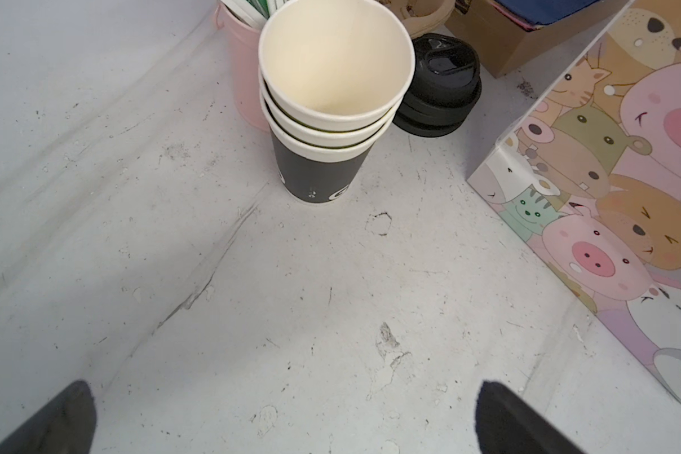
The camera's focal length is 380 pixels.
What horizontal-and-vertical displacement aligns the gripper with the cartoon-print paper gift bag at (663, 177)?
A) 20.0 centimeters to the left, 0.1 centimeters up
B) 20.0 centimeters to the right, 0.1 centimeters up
B) 20.0 centimeters to the right, 0.1 centimeters up
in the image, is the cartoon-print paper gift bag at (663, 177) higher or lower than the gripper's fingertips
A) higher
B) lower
A) higher
